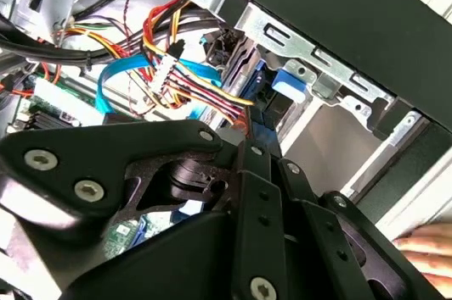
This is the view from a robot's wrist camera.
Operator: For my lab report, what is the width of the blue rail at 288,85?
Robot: To fit around the blue rail at 288,85, the fingers should spread 1.7cm.
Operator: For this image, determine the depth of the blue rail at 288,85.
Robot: The distance from the camera to the blue rail at 288,85 is 16.0cm.
